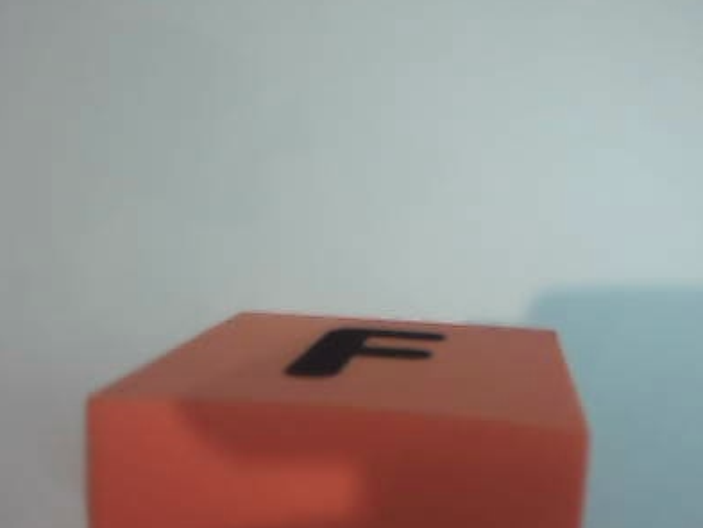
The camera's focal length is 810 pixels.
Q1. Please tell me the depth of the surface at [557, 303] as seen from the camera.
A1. Approximately 0.297 m

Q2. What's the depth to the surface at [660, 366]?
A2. Approximately 0.281 m

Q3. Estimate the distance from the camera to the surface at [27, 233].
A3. Approximately 0.367 m

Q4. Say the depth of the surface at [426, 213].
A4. Approximately 0.321 m

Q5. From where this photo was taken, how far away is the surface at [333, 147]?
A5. Approximately 0.341 m

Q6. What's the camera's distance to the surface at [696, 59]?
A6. Approximately 0.310 m

